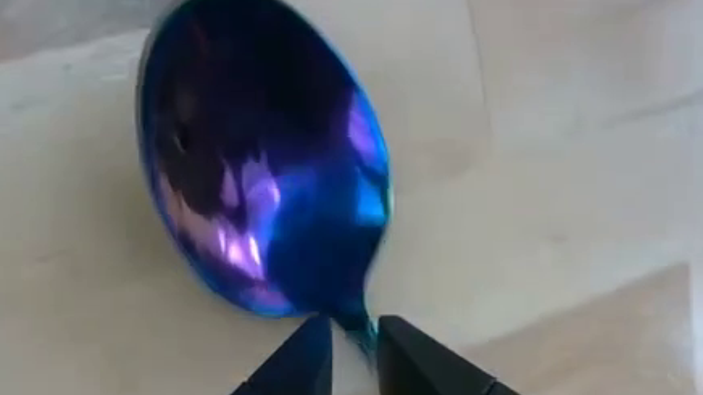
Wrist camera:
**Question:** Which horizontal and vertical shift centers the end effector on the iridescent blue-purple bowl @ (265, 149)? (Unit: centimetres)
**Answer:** left by 1.8 and up by 4.0

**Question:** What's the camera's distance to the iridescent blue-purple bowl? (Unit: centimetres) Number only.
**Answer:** 9.5

